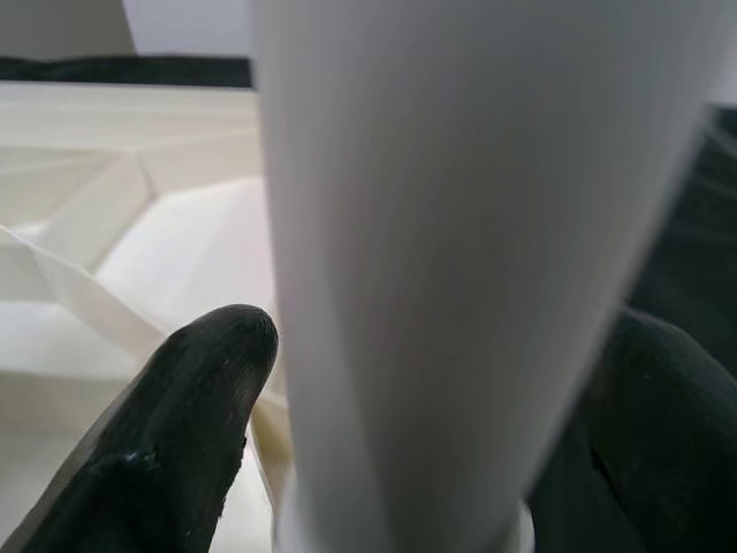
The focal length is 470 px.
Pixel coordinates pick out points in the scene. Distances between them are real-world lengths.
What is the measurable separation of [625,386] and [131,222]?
0.264 m

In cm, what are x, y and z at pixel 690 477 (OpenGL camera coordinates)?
(4.7, -3.0, -6.7)

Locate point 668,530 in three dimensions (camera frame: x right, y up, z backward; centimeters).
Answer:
(4.2, -3.6, -6.5)

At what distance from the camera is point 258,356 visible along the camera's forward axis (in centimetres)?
8.2

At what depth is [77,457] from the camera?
6.0cm

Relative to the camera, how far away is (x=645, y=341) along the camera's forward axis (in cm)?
6.5

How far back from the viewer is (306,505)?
0.080m

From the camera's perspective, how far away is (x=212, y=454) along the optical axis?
0.261ft

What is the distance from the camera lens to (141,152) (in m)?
0.273

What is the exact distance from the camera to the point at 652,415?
7.1cm

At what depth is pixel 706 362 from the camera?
7.0 cm

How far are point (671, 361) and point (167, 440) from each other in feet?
0.237

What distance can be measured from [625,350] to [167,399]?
63mm

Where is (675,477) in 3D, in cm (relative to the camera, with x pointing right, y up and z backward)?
(4.6, -3.1, -7.0)

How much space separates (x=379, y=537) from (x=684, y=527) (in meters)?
0.042

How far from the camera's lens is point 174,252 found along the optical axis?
24.1 cm

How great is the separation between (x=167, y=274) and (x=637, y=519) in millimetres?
211
